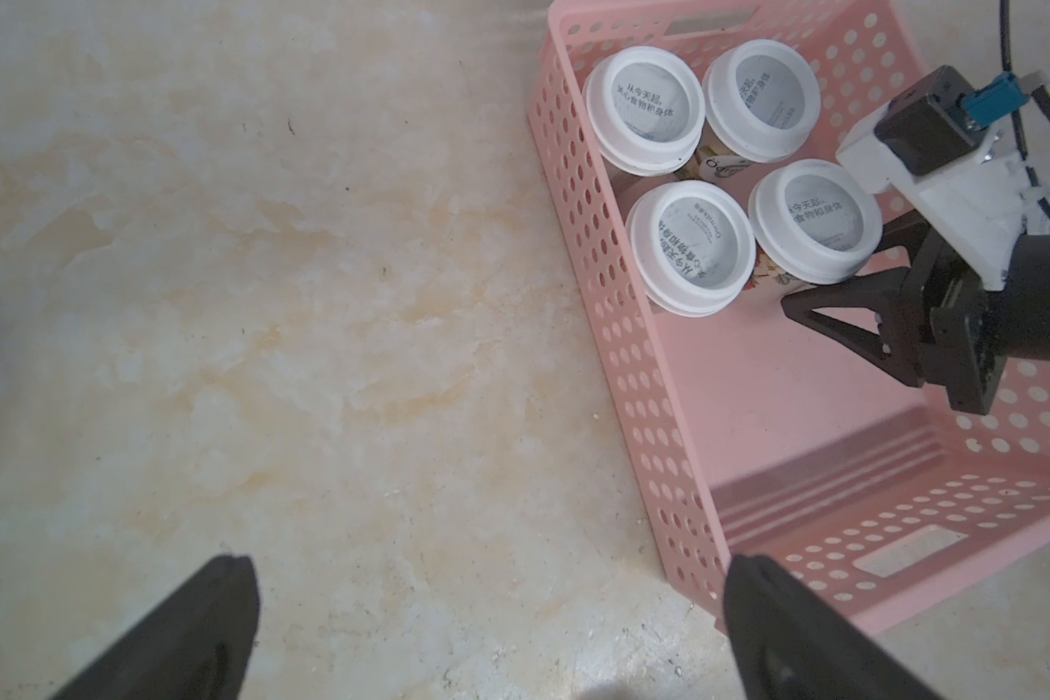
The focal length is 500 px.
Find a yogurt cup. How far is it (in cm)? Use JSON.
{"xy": [689, 229], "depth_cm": 27.6}
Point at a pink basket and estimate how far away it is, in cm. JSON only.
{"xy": [819, 466], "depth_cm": 33.1}
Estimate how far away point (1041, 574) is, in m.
0.35
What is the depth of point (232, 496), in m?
0.27
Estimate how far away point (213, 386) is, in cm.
27.7
